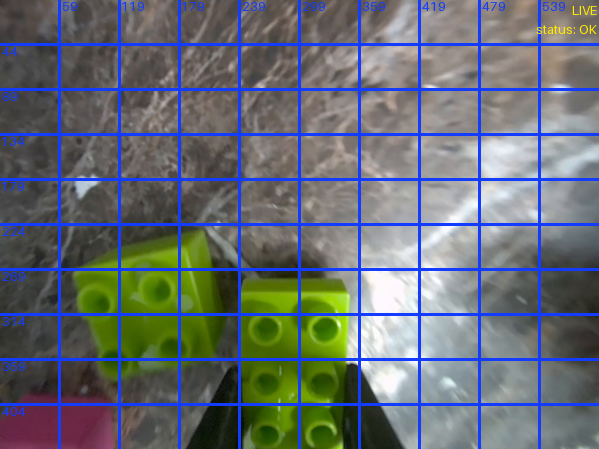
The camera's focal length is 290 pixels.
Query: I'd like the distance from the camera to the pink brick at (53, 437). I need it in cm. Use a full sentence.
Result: Looking through the camera, the pink brick at (53, 437) is about 8.8 centimeters away.
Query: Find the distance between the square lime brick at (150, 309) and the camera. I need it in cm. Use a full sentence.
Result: The scene depth at the square lime brick at (150, 309) is 7.5 centimeters.
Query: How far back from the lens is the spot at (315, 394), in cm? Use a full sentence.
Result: The spot at (315, 394) has a depth from the camera of 8.0 centimeters.
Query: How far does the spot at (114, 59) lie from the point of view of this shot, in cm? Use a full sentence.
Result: The spot at (114, 59) lies at roughly 8.1 centimeters from the camera.
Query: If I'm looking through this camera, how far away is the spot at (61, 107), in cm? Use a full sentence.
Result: In camera coordinates, the spot at (61, 107) has a depth of 8.3 centimeters.
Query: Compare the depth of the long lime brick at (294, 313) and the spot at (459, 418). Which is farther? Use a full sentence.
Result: Between the long lime brick at (294, 313) and the spot at (459, 418), the greater distance from the camera belongs to the spot at (459, 418).
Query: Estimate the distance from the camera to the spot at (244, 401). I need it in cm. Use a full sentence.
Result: Relative to the camera, the spot at (244, 401) sits at a depth of 8.4 centimeters.
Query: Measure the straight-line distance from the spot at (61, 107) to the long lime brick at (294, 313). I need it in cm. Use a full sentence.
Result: The 3D distance between the spot at (61, 107) and the long lime brick at (294, 313) comes to 9.0 centimeters.
